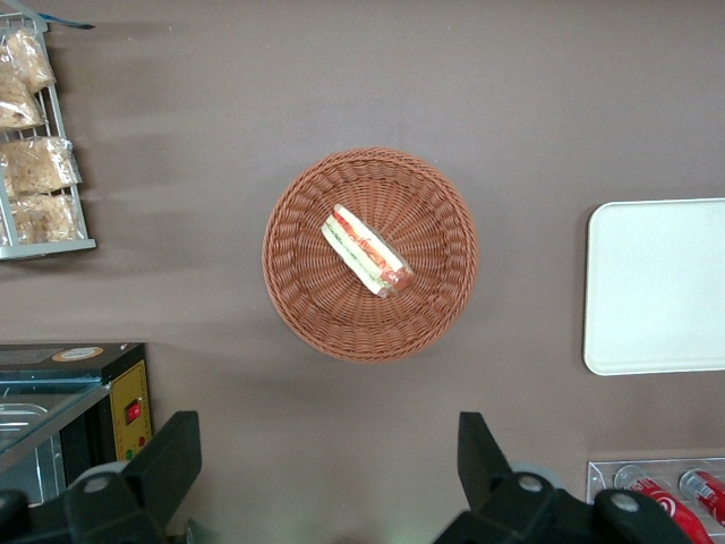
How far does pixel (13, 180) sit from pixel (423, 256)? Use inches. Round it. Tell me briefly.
Best guess: 21 inches.
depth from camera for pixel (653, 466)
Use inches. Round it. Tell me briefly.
Estimated at 27 inches.
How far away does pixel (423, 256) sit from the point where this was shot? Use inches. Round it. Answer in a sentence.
I'd estimate 24 inches.
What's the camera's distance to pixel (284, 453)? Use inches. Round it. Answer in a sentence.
It's 26 inches away.
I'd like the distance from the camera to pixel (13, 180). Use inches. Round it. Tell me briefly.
Roughly 21 inches from the viewpoint.
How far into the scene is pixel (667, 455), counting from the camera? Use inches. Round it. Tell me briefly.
About 27 inches.
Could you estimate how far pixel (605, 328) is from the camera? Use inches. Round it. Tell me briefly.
Looks like 25 inches.
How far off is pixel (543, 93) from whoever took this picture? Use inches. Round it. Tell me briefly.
Roughly 23 inches from the viewpoint.
